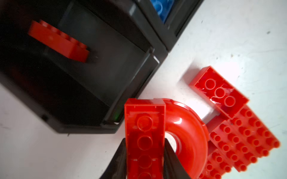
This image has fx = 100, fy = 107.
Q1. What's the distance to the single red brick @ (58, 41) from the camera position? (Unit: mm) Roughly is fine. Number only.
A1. 128

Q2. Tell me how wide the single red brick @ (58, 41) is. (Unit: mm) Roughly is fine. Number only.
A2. 24

